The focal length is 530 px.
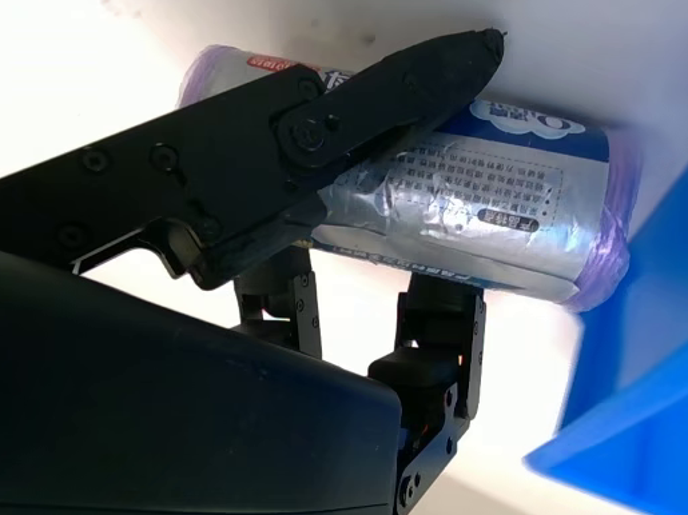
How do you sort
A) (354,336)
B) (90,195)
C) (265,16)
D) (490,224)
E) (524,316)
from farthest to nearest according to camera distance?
(354,336) > (524,316) > (265,16) > (490,224) > (90,195)

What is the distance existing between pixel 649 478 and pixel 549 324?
7.7cm

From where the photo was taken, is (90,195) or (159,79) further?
(159,79)

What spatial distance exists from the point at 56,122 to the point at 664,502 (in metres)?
0.29

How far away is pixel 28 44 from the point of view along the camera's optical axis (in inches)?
8.49

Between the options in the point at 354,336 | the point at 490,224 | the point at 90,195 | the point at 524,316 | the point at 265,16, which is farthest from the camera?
the point at 354,336

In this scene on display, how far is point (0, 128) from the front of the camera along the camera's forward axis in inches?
11.05

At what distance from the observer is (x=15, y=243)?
6.7 centimetres

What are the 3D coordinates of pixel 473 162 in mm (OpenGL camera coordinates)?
(28, 21, -113)

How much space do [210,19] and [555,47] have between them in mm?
108

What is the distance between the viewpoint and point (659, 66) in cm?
12.2

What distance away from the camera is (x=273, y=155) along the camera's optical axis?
0.274ft

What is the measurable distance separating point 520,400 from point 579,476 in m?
0.14

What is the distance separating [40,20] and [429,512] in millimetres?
521

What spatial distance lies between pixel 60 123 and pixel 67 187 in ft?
0.70

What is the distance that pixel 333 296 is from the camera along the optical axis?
288 millimetres

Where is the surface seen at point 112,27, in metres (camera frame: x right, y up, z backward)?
(-0.083, 0.083, -0.191)

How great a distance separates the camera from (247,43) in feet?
0.56

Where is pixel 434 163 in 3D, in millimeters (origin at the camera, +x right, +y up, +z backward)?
(19, 20, -112)

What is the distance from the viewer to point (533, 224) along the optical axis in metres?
0.11

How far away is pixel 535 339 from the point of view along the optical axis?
24.0cm

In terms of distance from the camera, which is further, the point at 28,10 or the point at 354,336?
the point at 354,336

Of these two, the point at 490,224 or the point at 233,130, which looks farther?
the point at 490,224
